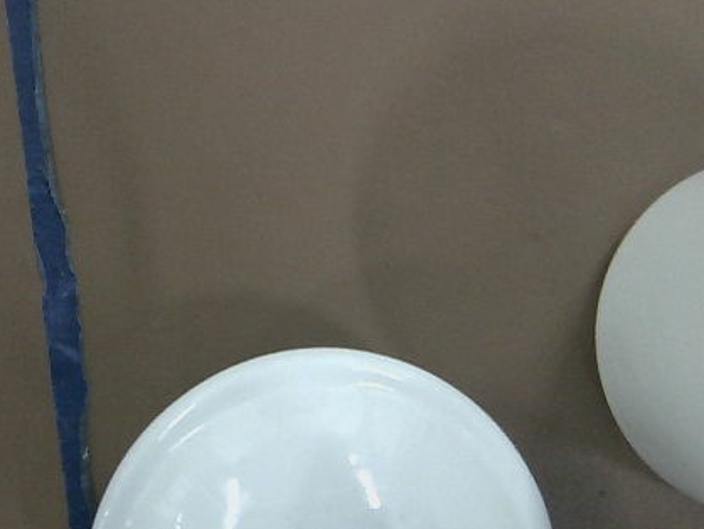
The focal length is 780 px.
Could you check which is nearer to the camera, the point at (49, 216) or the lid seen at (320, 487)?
lid seen at (320, 487)
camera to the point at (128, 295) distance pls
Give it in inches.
8.2
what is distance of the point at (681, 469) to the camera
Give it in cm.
19.7
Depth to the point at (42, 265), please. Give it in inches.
8.0
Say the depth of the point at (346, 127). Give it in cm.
21.4
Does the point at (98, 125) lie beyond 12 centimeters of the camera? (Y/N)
Y.
